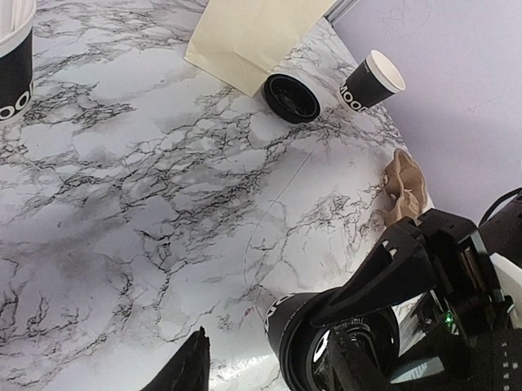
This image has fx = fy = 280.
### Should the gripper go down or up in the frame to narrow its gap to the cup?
up

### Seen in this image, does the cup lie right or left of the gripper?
right

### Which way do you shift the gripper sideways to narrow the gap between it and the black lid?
right

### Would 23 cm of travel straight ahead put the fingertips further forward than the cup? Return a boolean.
false

